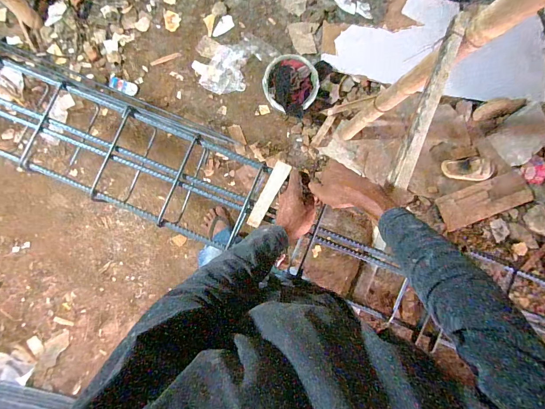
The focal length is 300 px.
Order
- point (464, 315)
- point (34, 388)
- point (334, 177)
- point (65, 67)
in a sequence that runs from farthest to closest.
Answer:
point (65, 67), point (34, 388), point (334, 177), point (464, 315)

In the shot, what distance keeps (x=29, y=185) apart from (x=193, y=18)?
1.098 metres

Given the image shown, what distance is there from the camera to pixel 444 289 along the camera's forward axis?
38.3 centimetres

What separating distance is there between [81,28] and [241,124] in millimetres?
879

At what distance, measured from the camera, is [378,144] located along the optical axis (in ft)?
4.682

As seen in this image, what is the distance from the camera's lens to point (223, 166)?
1399 millimetres

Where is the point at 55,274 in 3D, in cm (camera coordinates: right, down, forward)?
(-93.8, 29.8, 130.3)

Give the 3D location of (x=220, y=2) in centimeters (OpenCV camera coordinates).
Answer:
(-26.4, -102.4, 148.9)

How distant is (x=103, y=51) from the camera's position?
1.396m

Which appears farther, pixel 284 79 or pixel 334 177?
pixel 284 79

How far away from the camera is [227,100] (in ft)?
4.764

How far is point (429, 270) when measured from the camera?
1.319 feet

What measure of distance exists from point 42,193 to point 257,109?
41.09 inches

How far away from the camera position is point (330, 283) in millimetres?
1138

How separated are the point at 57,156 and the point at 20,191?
21.8 centimetres

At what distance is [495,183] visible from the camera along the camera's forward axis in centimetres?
145.6

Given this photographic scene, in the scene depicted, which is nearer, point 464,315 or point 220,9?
point 464,315

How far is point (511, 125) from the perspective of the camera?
4.848 ft

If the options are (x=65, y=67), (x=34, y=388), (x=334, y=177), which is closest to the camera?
(x=334, y=177)

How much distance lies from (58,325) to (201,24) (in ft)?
5.043

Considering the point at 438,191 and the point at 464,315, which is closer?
the point at 464,315

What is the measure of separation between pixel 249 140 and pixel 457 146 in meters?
1.009

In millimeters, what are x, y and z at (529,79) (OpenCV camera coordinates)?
(1356, -661, 1591)
